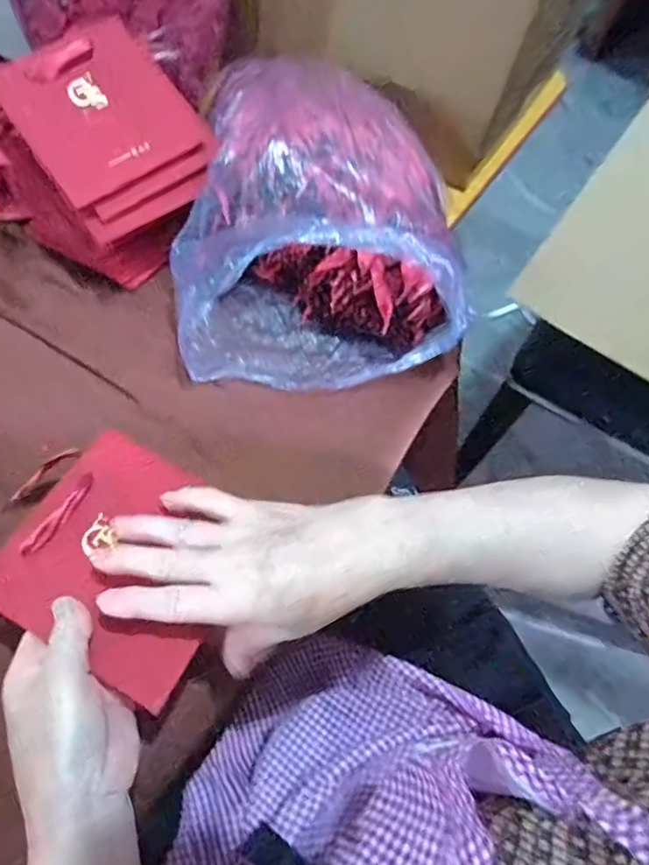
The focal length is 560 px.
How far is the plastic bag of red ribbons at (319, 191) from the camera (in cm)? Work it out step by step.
Edges: (319, 60), (319, 390)
Physical size ≈ 31.3 cm
Size in the image = 390 - 60 = 330 px
Distance = focal length * physical size / size in the image = 560 * 31.3 / 330 = 53.1 cm
